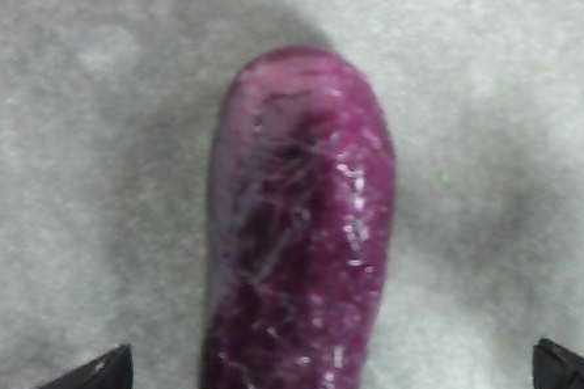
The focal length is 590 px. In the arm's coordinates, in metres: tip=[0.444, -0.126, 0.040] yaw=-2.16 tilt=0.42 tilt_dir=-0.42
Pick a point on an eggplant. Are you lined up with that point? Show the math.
Eggplant: at (292, 321)
Where the gripper would land: (334, 362)
Offset right in the picture ≈ -0.007 m
Offset up in the picture ≈ 0.011 m
Picture right, in the arm's axes = (cos(yaw), sin(yaw)) = (cos(-2.16), sin(-2.16)) = (-0.556, -0.831)
Picture up, in the arm's axes = (-sin(yaw), cos(yaw)) = (0.831, -0.556)
Move = offset right * picture right + offset up * picture up = -0.007 * (-0.556, -0.831) + 0.011 * (0.831, -0.556) = (0.013, 0.000) m
Goal = tip + move = (0.444, -0.126) + (0.013, 0.000) = (0.457, -0.126) m
Length of the move = sqrt(0.013^2 + 0.000^2) = 0.013 m
Lined up (within 0.02 m)? 0.013 < 0.02, so yes
